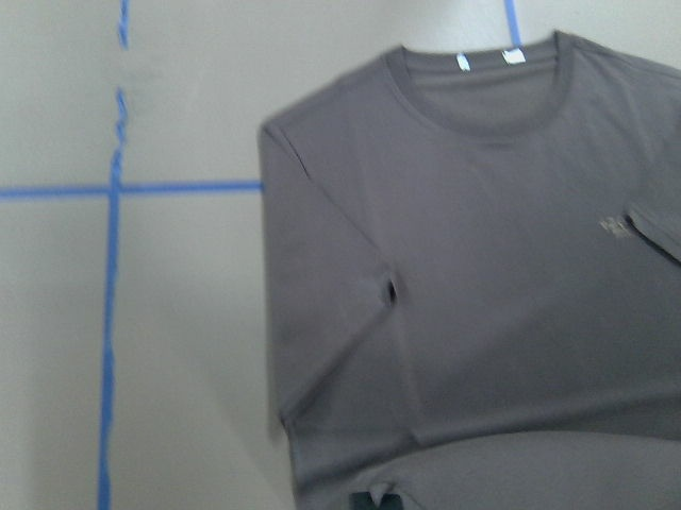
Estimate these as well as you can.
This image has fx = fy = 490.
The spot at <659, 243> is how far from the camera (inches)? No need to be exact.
~18 in
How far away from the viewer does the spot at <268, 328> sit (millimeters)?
~428 mm
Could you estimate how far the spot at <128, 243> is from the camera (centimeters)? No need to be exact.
~44 cm
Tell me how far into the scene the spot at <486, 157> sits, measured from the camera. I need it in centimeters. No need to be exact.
~48 cm
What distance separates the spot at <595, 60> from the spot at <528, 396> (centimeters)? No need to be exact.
~36 cm
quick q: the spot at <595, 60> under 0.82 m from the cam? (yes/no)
yes
